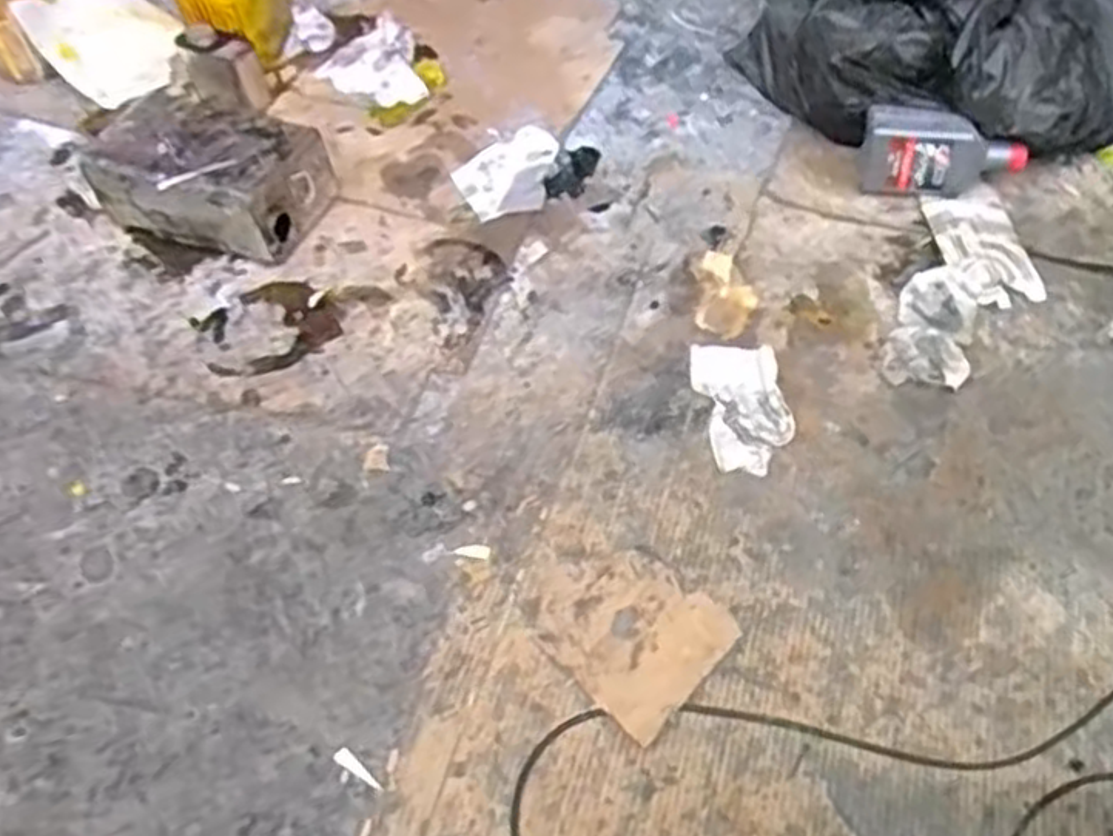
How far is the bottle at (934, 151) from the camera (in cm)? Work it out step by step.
Edges: (859, 153), (1030, 159)
Actual size ≈ 23.5 cm
Size in the image = √((1030 − 859)² + (159 − 153)²) = 171 px
Focal length ≈ 990 px
Distance = focal length × actual size / size in the image = 990 × 23.5 / 171 = 136.1 cm
